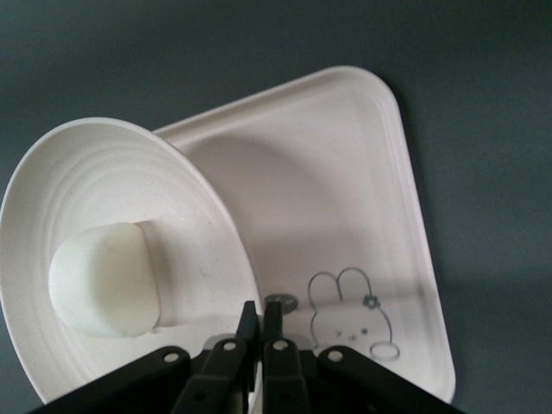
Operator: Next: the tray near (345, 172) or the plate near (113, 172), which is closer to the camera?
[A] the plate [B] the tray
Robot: [A] the plate
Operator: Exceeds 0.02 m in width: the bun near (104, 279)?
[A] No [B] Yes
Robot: [B] Yes
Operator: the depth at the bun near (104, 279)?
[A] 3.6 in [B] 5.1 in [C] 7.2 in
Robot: [C] 7.2 in
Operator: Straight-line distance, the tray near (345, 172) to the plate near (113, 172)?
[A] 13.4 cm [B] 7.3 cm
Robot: [A] 13.4 cm
